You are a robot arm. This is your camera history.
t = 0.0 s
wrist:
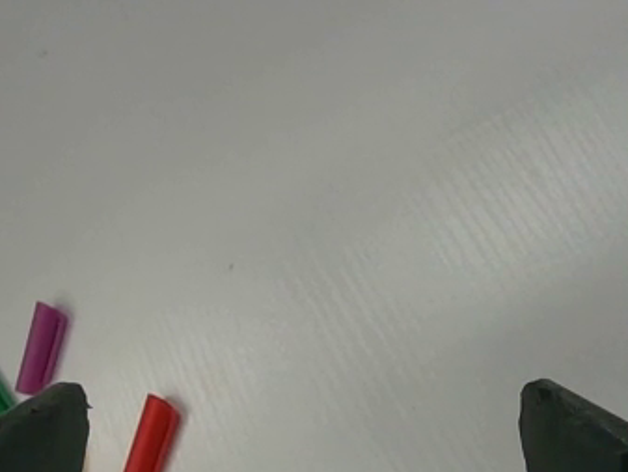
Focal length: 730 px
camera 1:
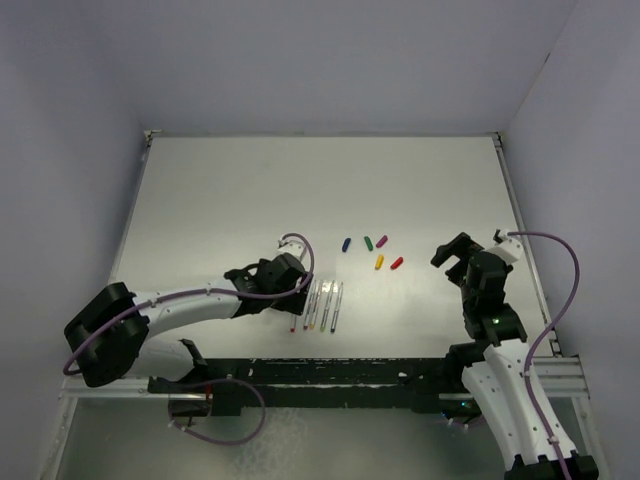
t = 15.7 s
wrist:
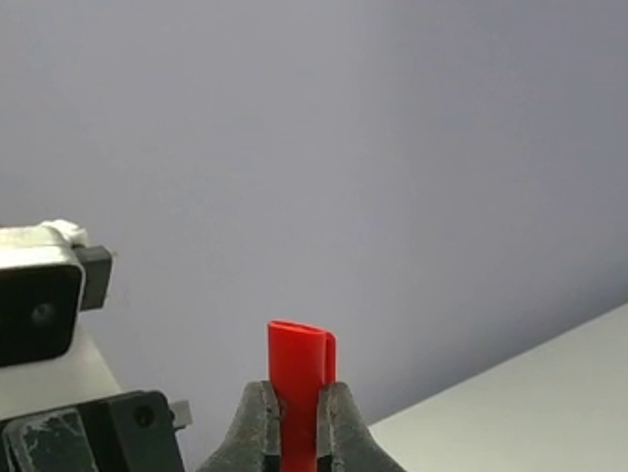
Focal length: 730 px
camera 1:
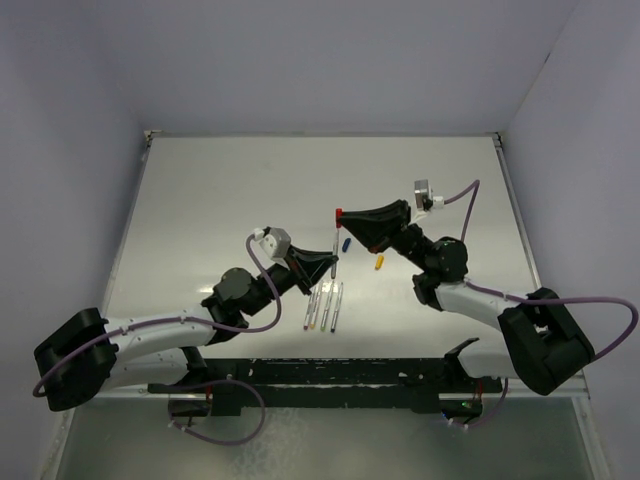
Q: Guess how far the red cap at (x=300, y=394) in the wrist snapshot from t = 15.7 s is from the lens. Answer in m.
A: approximately 0.134 metres
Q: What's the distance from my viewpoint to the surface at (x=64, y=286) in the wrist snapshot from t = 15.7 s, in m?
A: approximately 0.230 metres
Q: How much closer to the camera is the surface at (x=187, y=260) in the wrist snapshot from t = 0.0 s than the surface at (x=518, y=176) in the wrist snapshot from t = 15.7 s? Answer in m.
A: 0.488 metres
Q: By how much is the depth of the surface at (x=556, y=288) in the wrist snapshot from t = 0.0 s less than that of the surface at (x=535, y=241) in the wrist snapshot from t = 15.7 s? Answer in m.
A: 0.567 metres
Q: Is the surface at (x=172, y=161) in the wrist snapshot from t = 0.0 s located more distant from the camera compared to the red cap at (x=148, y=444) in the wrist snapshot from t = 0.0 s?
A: yes
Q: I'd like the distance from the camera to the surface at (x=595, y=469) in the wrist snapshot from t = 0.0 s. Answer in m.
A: approximately 0.108 metres
